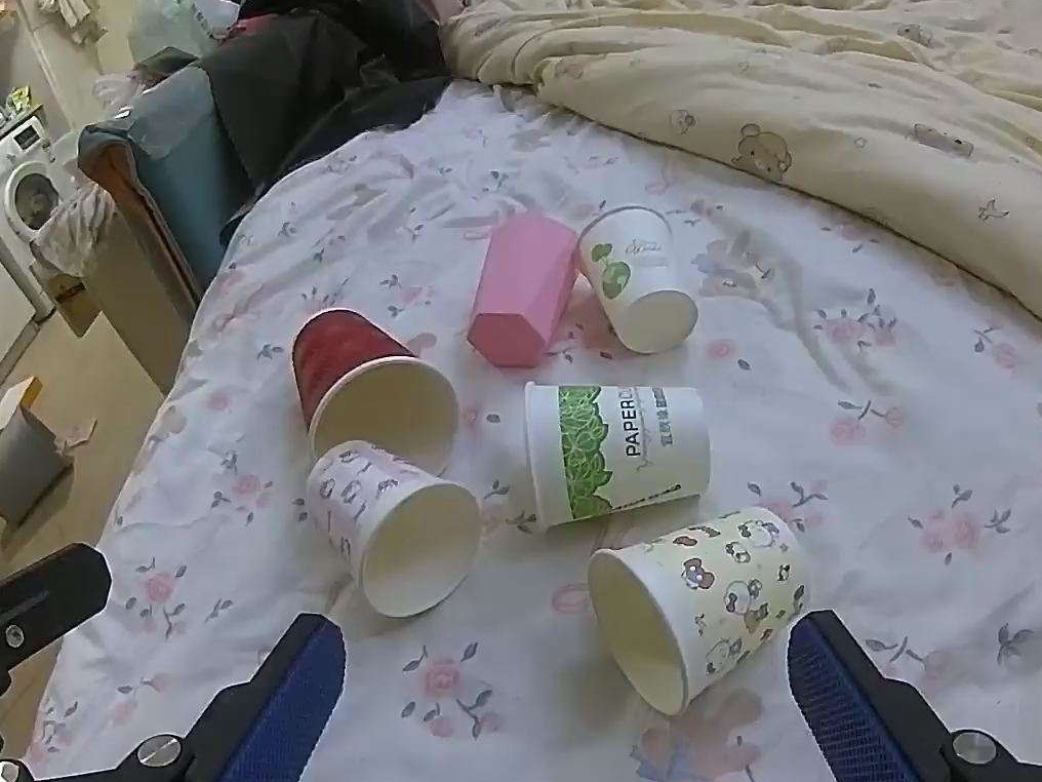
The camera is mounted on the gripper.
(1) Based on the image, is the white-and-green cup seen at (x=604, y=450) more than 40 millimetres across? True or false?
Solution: true
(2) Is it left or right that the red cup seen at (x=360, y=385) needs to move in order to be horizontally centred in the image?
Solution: right
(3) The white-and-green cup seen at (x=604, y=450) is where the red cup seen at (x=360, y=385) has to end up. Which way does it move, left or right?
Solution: right
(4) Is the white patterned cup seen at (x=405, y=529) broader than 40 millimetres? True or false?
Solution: true
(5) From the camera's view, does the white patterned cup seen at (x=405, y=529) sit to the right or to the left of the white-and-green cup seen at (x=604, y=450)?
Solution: left
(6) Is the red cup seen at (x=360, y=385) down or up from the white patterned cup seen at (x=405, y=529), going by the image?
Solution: up
